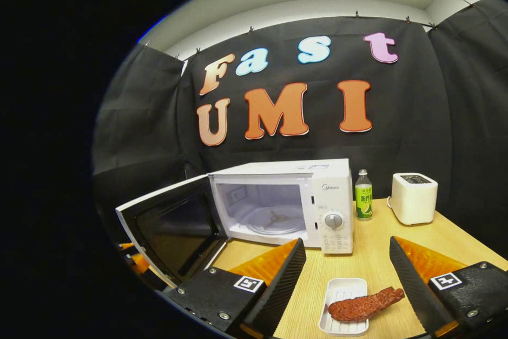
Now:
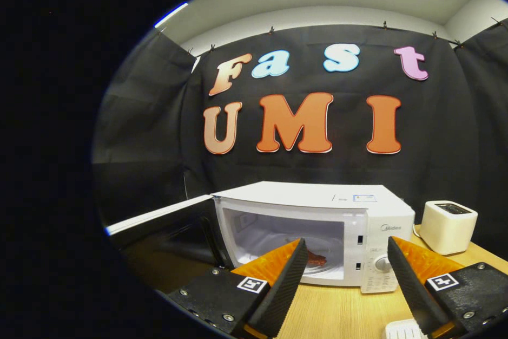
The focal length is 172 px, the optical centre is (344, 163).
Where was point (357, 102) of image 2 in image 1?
[330, 88]
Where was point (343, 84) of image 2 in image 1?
[316, 73]
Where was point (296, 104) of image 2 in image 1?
[276, 95]
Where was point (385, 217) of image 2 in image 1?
[324, 178]
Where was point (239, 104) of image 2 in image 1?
[227, 100]
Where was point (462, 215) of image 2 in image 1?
[422, 184]
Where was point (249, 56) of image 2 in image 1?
[232, 56]
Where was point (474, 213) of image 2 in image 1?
[434, 183]
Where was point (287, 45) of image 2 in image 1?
[265, 42]
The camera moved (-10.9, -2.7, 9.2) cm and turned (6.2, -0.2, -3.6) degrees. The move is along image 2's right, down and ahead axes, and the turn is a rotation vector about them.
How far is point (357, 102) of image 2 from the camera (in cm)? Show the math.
Match in image 1: (330, 88)
Lens distortion: too large to triangulate
Estimated depth ≈ 74.0 cm
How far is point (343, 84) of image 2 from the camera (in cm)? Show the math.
Match in image 1: (316, 73)
Lens distortion: too large to triangulate
Estimated depth ≈ 73.5 cm
